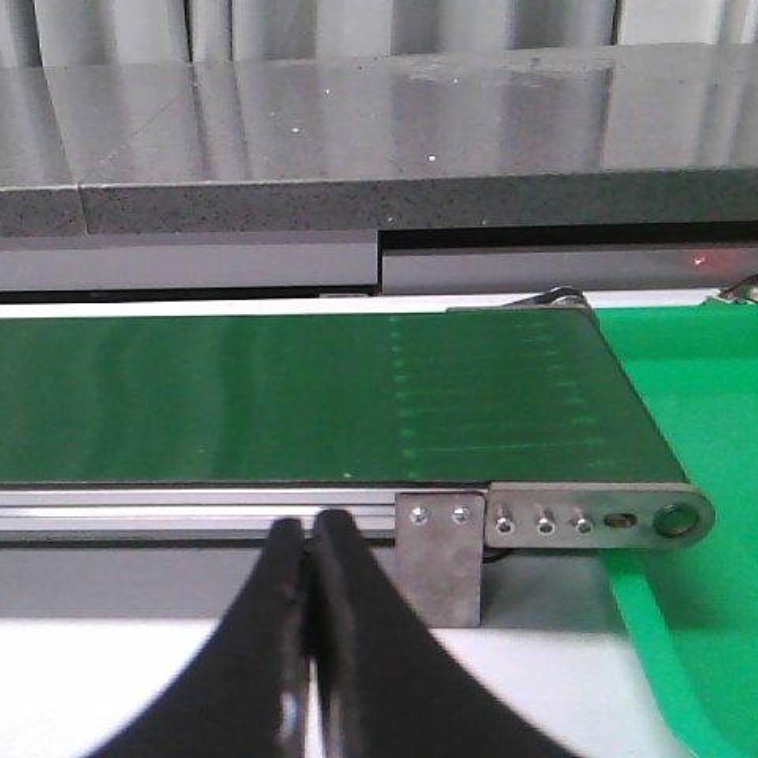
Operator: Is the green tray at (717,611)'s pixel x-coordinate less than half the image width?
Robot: no
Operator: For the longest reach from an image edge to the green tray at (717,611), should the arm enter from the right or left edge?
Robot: left
